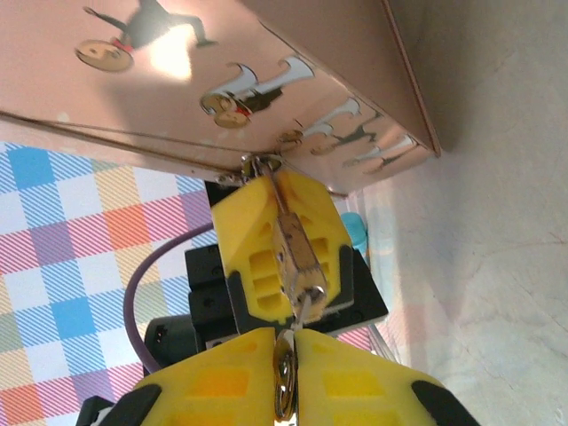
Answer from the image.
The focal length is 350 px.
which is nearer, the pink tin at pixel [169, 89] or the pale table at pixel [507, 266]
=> the pink tin
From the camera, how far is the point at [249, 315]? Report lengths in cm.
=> approximately 15.0 centimeters
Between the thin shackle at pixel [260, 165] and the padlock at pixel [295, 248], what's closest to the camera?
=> the padlock
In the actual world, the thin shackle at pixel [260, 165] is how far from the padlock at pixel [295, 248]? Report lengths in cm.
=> approximately 4.8 centimeters
